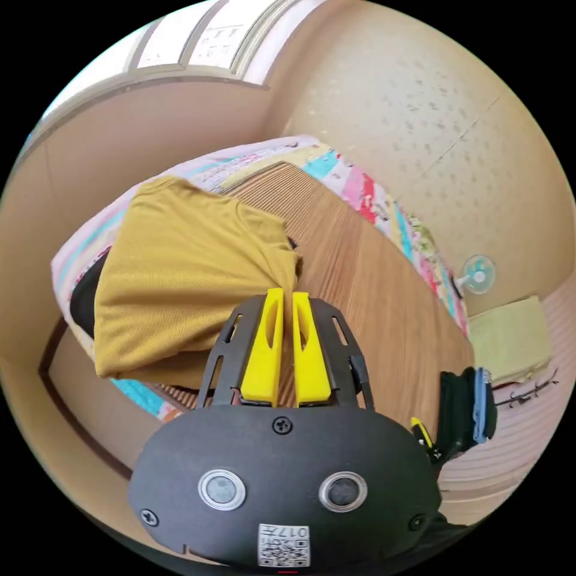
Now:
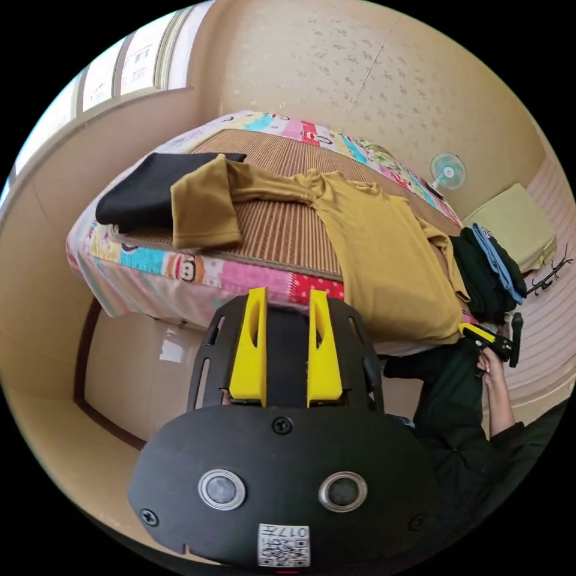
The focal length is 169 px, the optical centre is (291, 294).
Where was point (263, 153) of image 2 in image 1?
[318, 231]
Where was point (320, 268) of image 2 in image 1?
hidden
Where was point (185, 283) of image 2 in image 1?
hidden
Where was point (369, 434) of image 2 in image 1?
on the gripper
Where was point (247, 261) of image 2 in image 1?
hidden
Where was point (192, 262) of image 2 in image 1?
hidden
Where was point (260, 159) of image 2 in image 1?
[313, 244]
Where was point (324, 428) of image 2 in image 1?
on the gripper
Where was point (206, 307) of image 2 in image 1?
hidden
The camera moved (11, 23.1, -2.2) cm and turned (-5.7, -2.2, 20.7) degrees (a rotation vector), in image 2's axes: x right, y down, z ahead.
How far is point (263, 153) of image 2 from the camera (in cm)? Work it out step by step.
Match in image 1: (318, 231)
Lens distortion: too large to triangulate
Estimated depth ≈ 44.3 cm
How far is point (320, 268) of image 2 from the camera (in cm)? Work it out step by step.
Match in image 1: hidden, so can't triangulate
Estimated depth ≈ 27.8 cm
